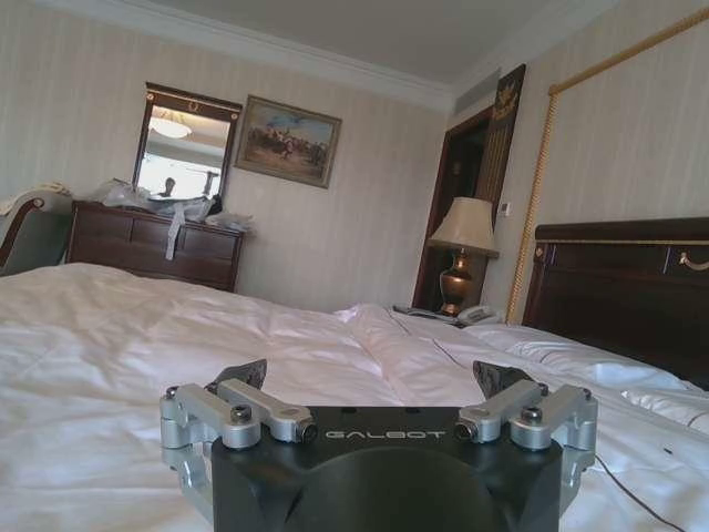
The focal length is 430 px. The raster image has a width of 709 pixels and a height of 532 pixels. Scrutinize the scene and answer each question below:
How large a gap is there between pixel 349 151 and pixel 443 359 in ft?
10.143

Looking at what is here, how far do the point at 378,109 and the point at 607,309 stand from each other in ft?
9.062

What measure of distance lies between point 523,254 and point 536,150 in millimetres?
616

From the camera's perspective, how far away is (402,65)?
3718 millimetres

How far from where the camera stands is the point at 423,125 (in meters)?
3.939

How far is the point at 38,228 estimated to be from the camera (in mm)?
2862

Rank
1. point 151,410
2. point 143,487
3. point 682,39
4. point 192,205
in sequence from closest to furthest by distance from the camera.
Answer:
point 143,487, point 151,410, point 682,39, point 192,205

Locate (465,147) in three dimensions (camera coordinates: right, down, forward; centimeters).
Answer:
(101.1, -105.7, 376.8)

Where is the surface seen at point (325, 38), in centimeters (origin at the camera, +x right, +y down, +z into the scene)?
(-19.7, -186.0, 346.7)

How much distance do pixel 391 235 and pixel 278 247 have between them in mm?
1020

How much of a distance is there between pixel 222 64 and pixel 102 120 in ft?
3.453

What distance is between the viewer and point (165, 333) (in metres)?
0.965

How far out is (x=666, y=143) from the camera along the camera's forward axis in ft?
5.440

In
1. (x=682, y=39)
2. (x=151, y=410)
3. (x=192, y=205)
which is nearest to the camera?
(x=151, y=410)

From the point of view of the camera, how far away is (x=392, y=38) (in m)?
3.276

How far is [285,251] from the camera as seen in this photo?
3775mm

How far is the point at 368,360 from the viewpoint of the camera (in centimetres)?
104.0

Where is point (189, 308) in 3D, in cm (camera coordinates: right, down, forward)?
(-48.3, 11.9, 131.1)

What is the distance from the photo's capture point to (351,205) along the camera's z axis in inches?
152.01

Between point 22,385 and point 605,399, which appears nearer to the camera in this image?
point 22,385

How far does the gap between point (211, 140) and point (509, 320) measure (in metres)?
2.687

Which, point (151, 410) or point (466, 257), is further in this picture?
point (466, 257)

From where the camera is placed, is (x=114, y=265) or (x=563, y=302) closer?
(x=563, y=302)
